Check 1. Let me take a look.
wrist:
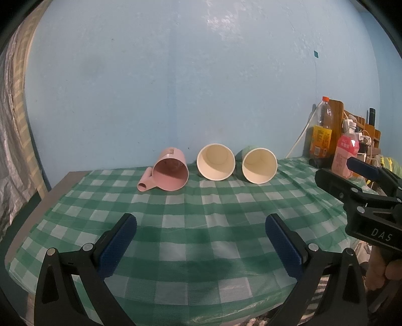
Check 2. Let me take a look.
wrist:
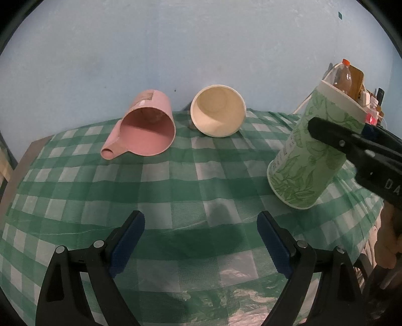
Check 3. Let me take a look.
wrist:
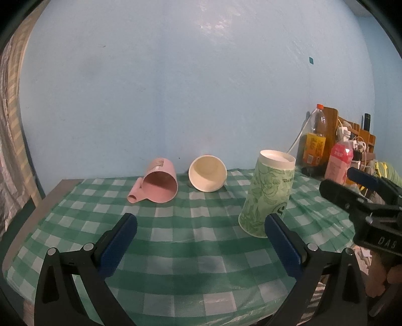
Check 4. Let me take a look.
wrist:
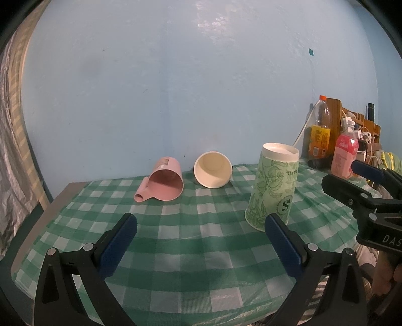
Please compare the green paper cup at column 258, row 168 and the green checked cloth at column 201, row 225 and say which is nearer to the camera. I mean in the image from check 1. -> The green checked cloth, I think.
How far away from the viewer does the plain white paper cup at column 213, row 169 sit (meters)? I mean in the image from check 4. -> Roughly 0.392 meters from the viewpoint.
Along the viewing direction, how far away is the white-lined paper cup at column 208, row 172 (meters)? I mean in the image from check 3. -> I'd say 0.389 meters.
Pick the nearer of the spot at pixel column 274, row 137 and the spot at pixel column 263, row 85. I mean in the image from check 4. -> Closer: the spot at pixel column 263, row 85
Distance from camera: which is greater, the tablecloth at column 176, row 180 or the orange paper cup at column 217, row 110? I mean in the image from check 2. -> Looks like the orange paper cup.
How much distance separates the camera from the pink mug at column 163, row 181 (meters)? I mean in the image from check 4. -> Roughly 0.377 meters.
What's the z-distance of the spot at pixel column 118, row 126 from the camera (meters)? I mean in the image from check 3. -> Somewhere near 0.360 meters.
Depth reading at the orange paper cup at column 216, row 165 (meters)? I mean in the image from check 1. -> Around 0.397 meters.
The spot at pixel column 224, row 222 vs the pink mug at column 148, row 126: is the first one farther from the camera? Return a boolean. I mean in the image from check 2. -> false
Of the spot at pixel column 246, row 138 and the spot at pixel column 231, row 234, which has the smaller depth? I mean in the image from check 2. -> The spot at pixel column 231, row 234, I think.
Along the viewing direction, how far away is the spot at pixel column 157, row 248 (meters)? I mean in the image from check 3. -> The spot at pixel column 157, row 248 sits about 0.203 meters away.
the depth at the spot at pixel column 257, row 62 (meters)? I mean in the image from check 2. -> 0.271 meters, roughly.
